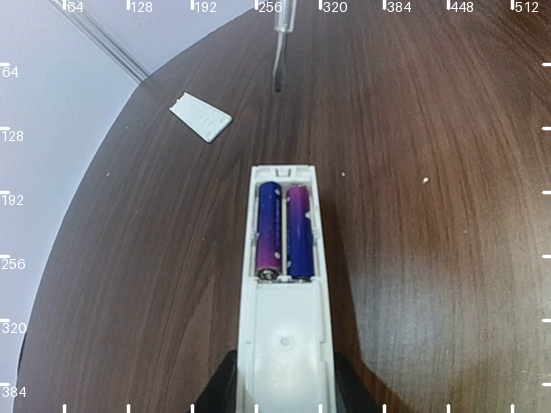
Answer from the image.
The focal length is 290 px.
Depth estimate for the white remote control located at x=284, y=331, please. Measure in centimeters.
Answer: Around 8.4 cm.
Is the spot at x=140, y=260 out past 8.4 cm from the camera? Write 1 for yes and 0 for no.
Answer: 1
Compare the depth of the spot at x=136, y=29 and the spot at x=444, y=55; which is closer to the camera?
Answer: The spot at x=444, y=55, I think.
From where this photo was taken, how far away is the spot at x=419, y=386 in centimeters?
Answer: Roughly 8.2 cm.
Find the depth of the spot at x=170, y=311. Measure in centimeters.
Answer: I'd estimate 16.3 cm.
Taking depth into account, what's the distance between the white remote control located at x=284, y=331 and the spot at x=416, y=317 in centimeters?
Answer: Best guess: 5.0 cm.
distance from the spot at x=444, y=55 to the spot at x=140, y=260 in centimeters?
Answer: They're about 26.2 cm apart.
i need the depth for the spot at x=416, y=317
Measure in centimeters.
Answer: It's 9.5 cm away.
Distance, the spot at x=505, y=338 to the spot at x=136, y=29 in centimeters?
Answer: My estimate is 77.6 cm.
